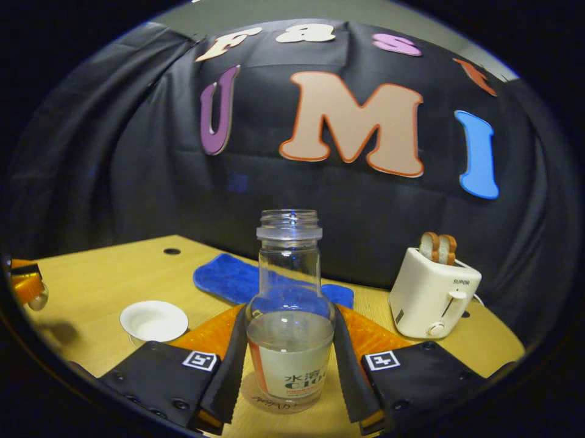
Estimate depth: the surface at (429, 144). ~15.0 inches.
Give me the range from the camera to the surface at (320, 328). ~3.9 inches.
What is the depth value of the surface at (295, 257)? ~4.0 inches.
Determine whether the surface at (381, 336) is positioned farther from the camera than the surface at (230, 277). True or false? False.
Is the surface at (455, 245) farther from the camera than the surface at (444, 188)? True or false? False.
I want to know how far the surface at (455, 245) is from the surface at (230, 277). ~18.9 inches.
